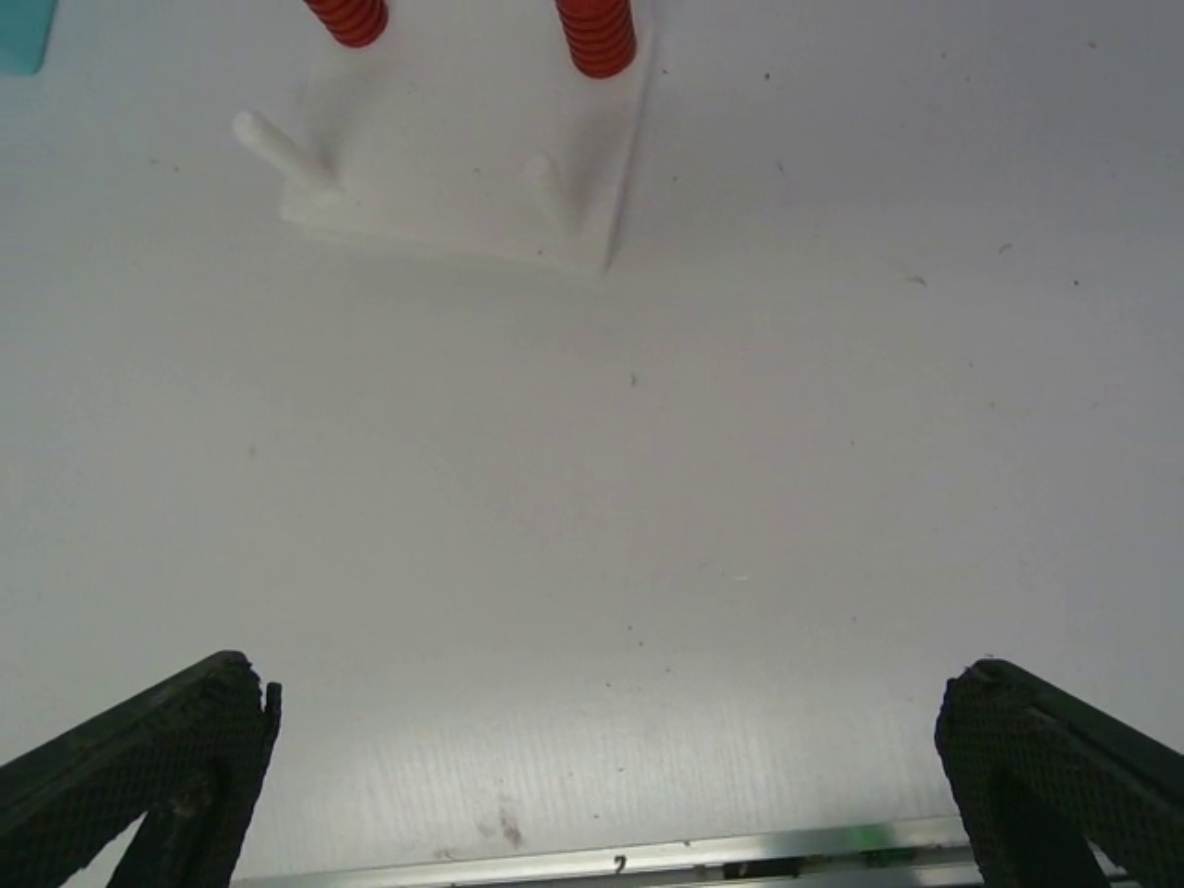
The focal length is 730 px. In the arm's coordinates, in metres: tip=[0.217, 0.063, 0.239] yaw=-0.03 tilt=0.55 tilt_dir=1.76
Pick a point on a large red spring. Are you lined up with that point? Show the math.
Large red spring: pixel (615, 47)
Spot straight below the gripper: (667, 558)
Gap right in the picture ≈ -0.017 m
Gap up in the picture ≈ 0.223 m
Picture right, in the arm's axes = (cos(yaw), sin(yaw)) = (cos(-0.03), sin(-0.03)) = (1.000, -0.030)
Picture up, in the arm's axes = (-sin(yaw), cos(yaw)) = (0.030, 1.000)
Move = gap right × picture right + gap up × picture up = -0.017 × (1.000, -0.030) + 0.223 × (0.030, 1.000) = (-0.010, 0.224) m
New position = tip + move = (0.217, 0.063) + (-0.010, 0.224) = (0.207, 0.287) m
Length of the move = √((-0.010)² + 0.224²) = 0.224 m
Lined up (within 0.02 m)? 0.224 ≥ 0.02, so no
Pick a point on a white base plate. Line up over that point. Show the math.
White base plate: pixel (430, 119)
Spot straight below the gripper: (667, 558)
Gap right in the picture ≈ -0.108 m
Gap up in the picture ≈ 0.209 m
Picture right, in the arm's axes = (cos(yaw), sin(yaw)) = (cos(-0.03), sin(-0.03)) = (1.000, -0.030)
Picture up, in the arm's axes = (-sin(yaw), cos(yaw)) = (0.030, 1.000)
Move = gap right × picture right + gap up × picture up = -0.108 × (1.000, -0.030) + 0.209 × (0.030, 1.000) = (-0.102, 0.212) m
New position = tip + move = (0.217, 0.063) + (-0.102, 0.212) = (0.115, 0.275) m
Length of the move = √((-0.102)² + 0.212²) = 0.235 m
Lined up before moving (within 0.02 m)? 0.235 ≥ 0.02, so no
